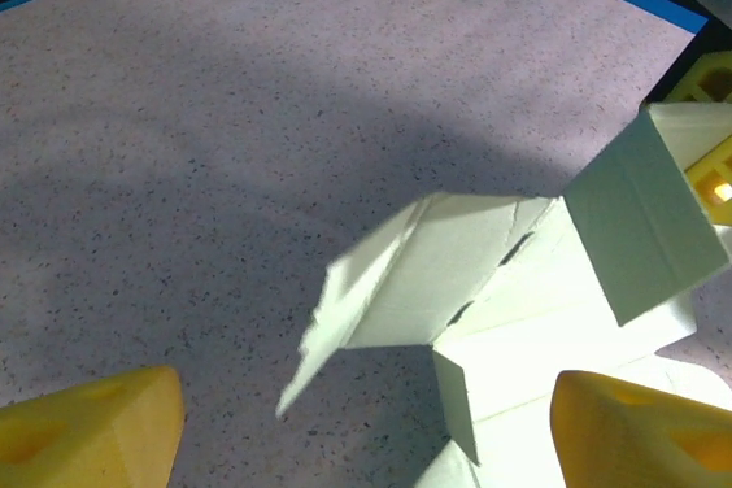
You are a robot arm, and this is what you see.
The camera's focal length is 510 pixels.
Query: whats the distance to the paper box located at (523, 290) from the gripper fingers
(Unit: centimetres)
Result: 13
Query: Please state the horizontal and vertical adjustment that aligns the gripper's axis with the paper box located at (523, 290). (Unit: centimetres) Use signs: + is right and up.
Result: [6, -5]
